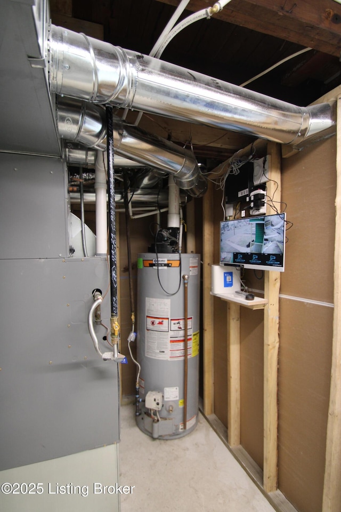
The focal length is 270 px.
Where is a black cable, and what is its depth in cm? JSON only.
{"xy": [112, 214], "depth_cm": 104.2}
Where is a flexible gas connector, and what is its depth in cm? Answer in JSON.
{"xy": [94, 337], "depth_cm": 105.0}
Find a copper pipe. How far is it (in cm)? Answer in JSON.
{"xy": [185, 351], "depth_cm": 179.3}
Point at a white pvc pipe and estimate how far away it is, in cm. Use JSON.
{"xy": [100, 205], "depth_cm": 129.8}
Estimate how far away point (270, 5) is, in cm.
89.7
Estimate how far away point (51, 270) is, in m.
1.12
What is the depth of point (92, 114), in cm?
105.5
